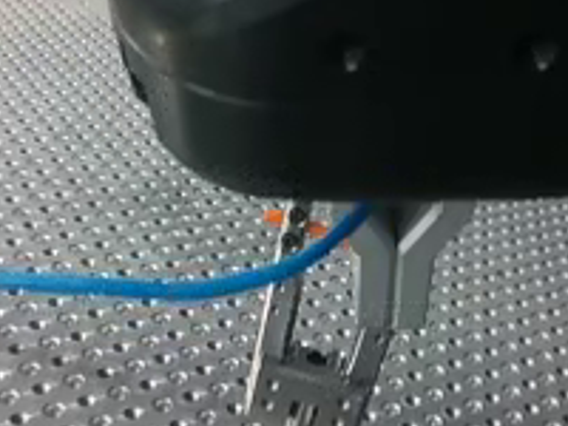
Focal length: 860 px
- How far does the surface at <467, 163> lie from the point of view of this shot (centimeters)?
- The surface at <467, 163> sits about 9.0 cm away.
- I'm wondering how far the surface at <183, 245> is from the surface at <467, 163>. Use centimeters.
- Around 41.7 cm, point to point.
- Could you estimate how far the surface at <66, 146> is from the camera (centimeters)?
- The surface at <66, 146> sits about 57.7 cm away.
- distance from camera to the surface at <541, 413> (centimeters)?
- 42.2 cm, roughly.
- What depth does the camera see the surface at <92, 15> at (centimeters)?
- It's 81.1 cm away.
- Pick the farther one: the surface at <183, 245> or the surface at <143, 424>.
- It's the surface at <183, 245>.
